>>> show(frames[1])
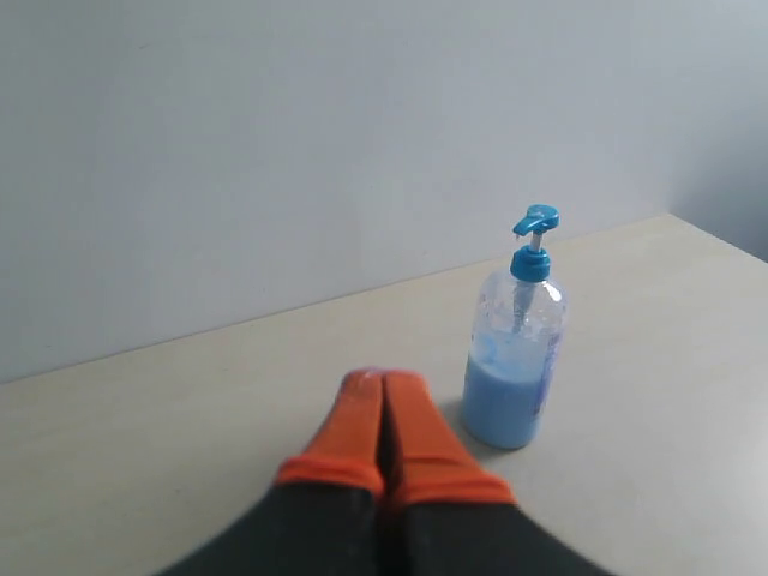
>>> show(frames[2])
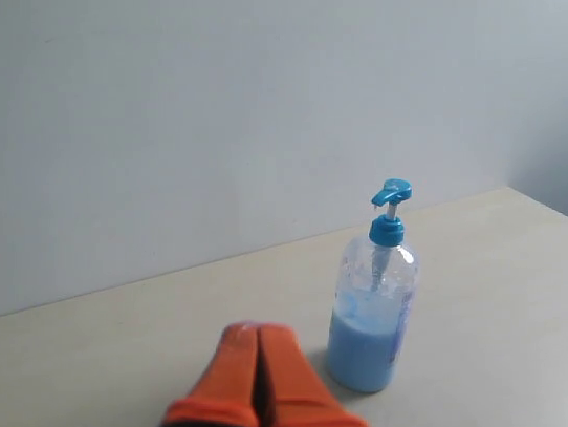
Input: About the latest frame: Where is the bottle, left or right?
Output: right
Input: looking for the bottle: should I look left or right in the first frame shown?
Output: right
